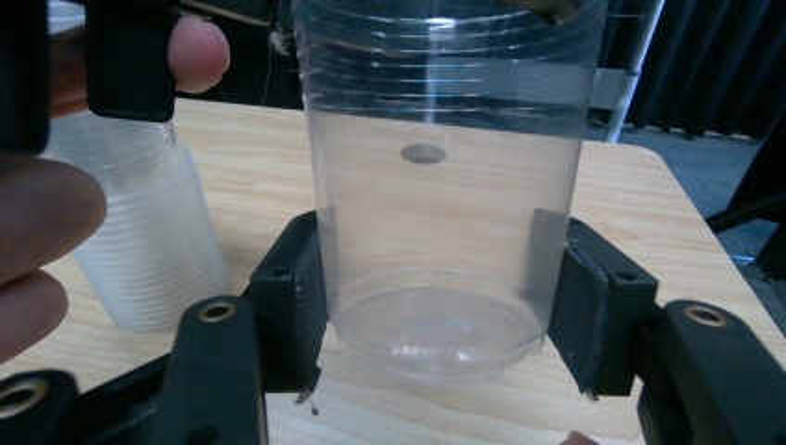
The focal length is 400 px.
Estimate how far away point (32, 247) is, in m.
0.076
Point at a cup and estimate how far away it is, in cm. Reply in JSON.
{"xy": [449, 82], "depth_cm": 6.1}
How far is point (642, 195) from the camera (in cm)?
36.4
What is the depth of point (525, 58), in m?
0.061
